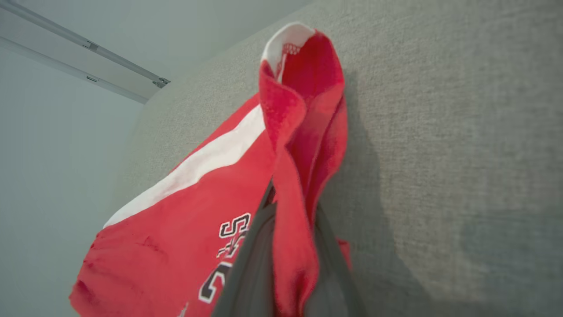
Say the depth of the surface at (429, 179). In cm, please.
Roughly 8.7 centimetres.
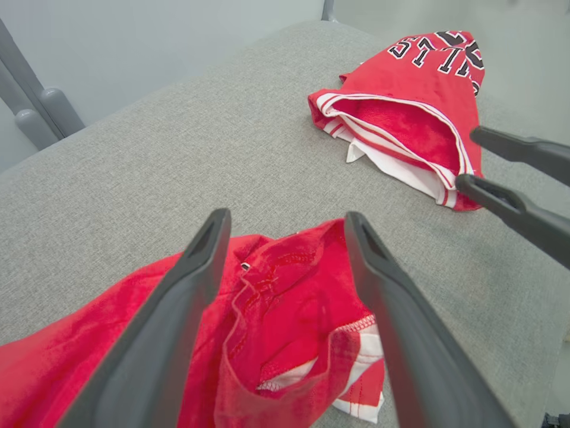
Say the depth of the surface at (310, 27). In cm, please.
Roughly 42.2 centimetres.
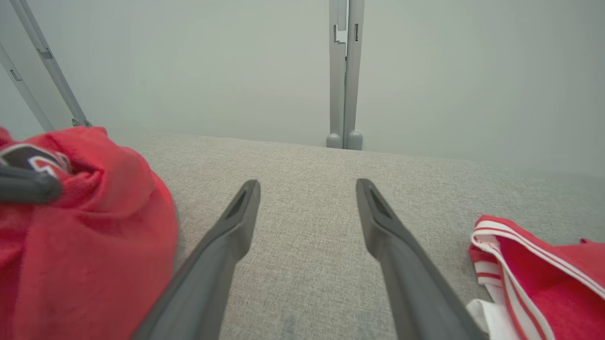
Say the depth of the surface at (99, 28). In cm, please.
Roughly 64.8 centimetres.
